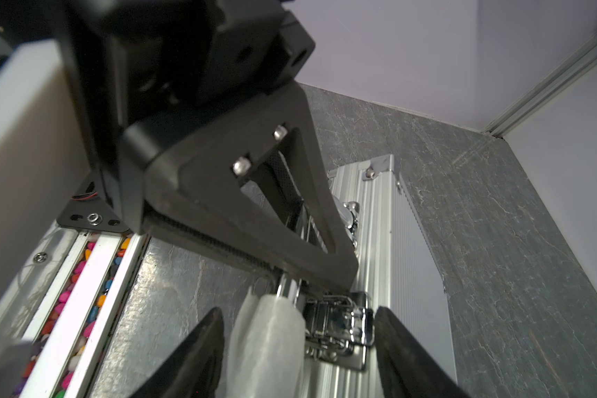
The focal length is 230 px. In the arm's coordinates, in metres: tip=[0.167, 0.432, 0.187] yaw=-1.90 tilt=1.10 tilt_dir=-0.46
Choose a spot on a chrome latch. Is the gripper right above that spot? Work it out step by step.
Chrome latch: at (338, 316)
Spot straight below the gripper: (298, 323)
Error right in the picture: about 0.018 m
Error up in the picture: about 0.003 m
Picture right, in the arm's axes = (cos(yaw), sin(yaw)) = (cos(-1.90), sin(-1.90)) = (-0.323, -0.946)
Picture up, in the arm's axes = (-sin(yaw), cos(yaw)) = (0.946, -0.323)
Move = error right * picture right + error up * picture up = 0.018 * (-0.323, -0.946) + 0.003 * (0.946, -0.323) = (-0.003, -0.018) m
Target = tip + move = (0.167, 0.432) + (-0.003, -0.018) = (0.164, 0.414) m
Distance to move = sqrt((-0.003)^2 + (-0.018)^2) = 0.018 m
Lined up (within 0.02 m)? 0.018 < 0.02, so yes
